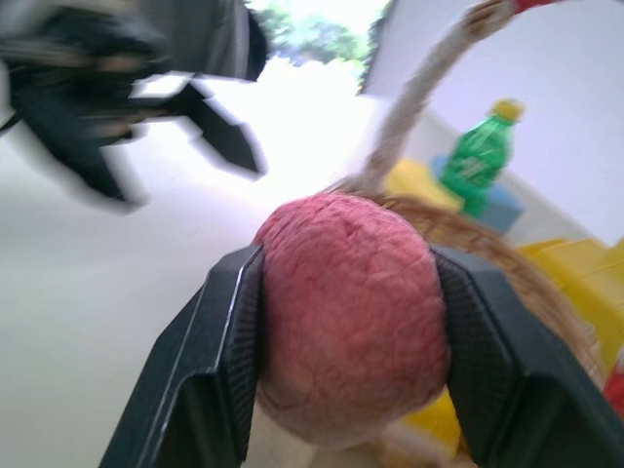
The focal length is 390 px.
Prompt: In terms of depth, which comes first from the camera: the spot at pixel (118,80) or the spot at pixel (109,174)?
Response: The spot at pixel (109,174).

Prompt: From this vantage point, how far off is the spot at pixel (282,391)?
Response: 7.9 cm.

Prompt: Need depth of the spot at pixel (387,228) from the camera.
Response: 8.6 cm.

Prompt: please estimate depth for the spot at pixel (550,296)
Response: 25.1 cm.

Prompt: distance camera the spot at pixel (481,182)
Response: 46.0 cm.

Prompt: What's the z-distance of the spot at pixel (466,151) from the camera?
Response: 44.2 cm.

